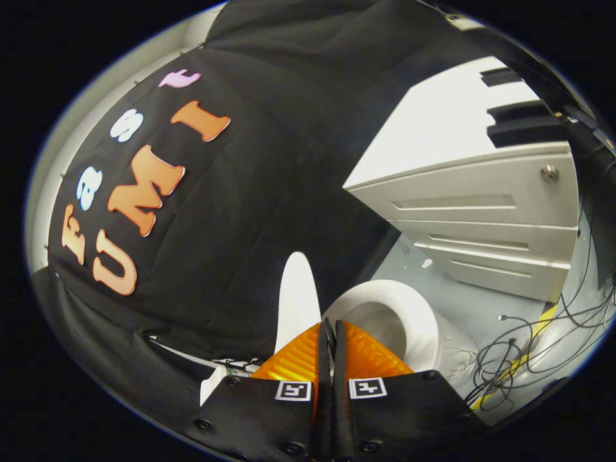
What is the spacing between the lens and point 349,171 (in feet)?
3.507

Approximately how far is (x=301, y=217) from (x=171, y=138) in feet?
2.814

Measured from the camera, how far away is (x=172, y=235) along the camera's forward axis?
86.7 centimetres

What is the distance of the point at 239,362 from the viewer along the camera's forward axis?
3.783ft

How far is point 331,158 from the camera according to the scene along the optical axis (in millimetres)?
1035

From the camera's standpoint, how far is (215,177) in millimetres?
900

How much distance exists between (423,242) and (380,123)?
87.8 centimetres

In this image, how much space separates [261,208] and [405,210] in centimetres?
73.1

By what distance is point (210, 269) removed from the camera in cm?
94.9

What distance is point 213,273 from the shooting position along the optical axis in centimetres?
95.7

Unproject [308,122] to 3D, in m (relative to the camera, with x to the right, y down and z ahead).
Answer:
(-0.014, -0.651, 0.971)

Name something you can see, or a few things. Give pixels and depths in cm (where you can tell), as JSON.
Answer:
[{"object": "floor", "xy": [478, 308], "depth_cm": 54.4}, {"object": "seat", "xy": [421, 320]}, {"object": "black cloth wall", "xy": [273, 191], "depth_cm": 98.8}, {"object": "lid", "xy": [297, 302]}, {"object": "open bowl", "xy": [385, 328]}, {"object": "white cabinet", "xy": [478, 212]}]

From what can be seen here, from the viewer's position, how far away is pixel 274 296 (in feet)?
3.536

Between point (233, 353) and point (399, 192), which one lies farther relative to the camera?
point (233, 353)

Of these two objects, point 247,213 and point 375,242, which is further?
point 375,242

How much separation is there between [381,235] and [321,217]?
0.406 m

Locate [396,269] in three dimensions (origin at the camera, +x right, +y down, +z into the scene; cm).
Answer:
(47.5, 23.6, 104.9)

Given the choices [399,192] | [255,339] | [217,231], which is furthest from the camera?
[255,339]
